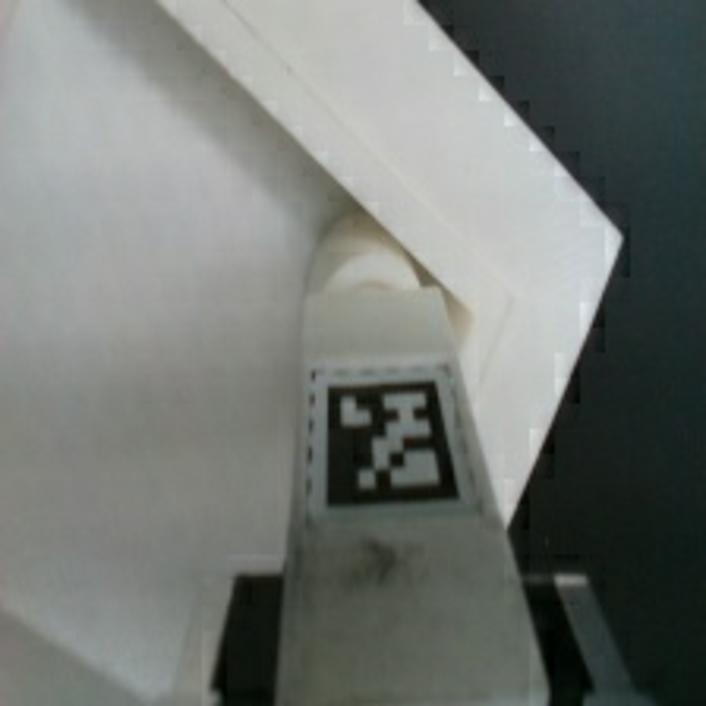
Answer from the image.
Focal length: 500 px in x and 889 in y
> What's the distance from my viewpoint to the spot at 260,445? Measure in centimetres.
It's about 15.6 centimetres away.
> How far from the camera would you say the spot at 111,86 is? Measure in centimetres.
The depth is 13.1 centimetres.
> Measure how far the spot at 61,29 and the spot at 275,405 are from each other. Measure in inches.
About 3.1 inches, straight-line.
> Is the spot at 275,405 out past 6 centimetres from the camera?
yes
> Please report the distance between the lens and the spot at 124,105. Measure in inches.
5.2 inches, roughly.
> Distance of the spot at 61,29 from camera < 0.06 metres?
no
